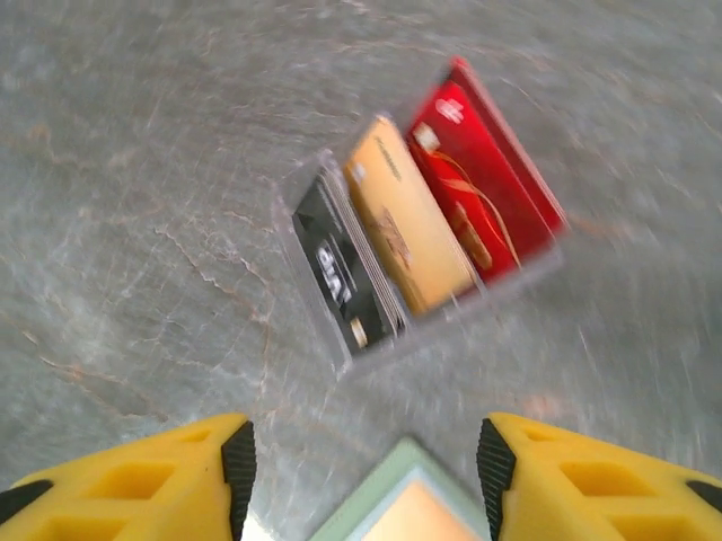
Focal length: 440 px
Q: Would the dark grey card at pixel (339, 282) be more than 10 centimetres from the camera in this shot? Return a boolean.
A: true
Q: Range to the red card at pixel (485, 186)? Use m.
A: about 0.190 metres
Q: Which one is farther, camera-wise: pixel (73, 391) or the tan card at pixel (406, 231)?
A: pixel (73, 391)
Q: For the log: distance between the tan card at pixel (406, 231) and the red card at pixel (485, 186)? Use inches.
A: about 1.6 inches
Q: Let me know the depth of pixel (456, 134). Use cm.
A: about 19.8 centimetres
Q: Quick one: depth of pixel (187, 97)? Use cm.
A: about 30.4 centimetres
